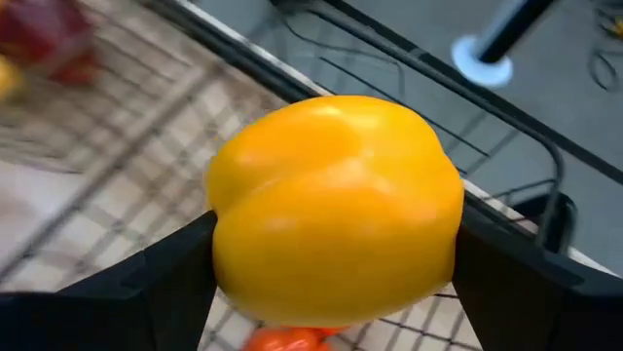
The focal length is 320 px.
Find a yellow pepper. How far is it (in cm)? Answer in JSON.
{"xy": [336, 210], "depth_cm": 8.1}
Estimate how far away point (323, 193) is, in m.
0.082
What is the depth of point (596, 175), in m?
1.474
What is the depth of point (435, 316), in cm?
27.8
